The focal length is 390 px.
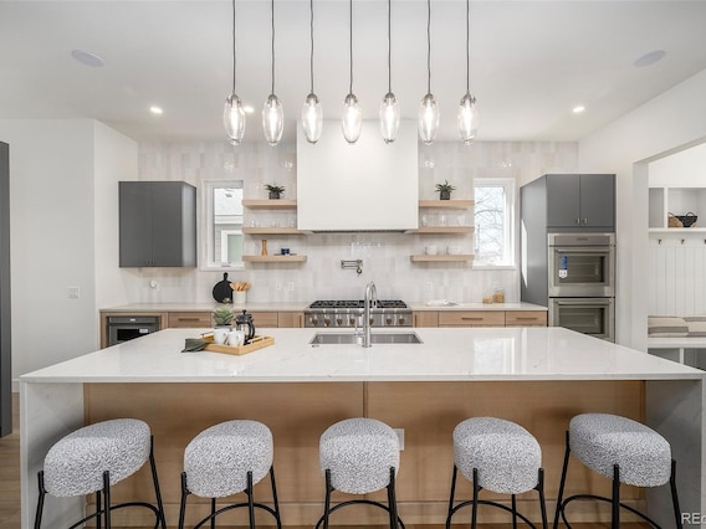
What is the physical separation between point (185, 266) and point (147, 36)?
7.90 feet

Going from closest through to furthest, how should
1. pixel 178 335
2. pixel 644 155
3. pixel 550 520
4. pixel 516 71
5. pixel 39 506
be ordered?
pixel 39 506 → pixel 550 520 → pixel 178 335 → pixel 516 71 → pixel 644 155

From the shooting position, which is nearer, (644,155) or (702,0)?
(702,0)

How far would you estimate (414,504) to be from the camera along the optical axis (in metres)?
1.97

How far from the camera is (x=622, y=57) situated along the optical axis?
108 inches

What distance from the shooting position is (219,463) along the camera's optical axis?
150 cm

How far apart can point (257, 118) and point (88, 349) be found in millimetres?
2934

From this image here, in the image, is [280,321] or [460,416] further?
[280,321]

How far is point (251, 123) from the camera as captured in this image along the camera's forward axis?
4.03 meters

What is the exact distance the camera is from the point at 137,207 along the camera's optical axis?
4.34 meters

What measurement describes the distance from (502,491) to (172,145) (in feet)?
15.9

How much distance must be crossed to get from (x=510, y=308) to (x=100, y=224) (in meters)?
4.34

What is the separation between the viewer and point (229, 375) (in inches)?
62.2

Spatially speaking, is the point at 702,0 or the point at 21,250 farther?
the point at 21,250

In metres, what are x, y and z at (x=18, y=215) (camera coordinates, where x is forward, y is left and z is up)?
(4.06, 3.42, 0.50)

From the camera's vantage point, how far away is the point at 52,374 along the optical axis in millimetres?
1635

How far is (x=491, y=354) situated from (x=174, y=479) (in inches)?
68.2

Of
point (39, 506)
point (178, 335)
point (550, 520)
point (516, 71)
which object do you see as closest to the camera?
point (39, 506)

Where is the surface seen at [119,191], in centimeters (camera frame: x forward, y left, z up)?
(437, 258, 81)

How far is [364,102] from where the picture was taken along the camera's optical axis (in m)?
3.52

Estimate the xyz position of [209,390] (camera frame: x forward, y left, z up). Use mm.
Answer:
(1991, 728, -643)

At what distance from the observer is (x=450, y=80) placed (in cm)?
311

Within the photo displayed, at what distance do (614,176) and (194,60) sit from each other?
404 cm
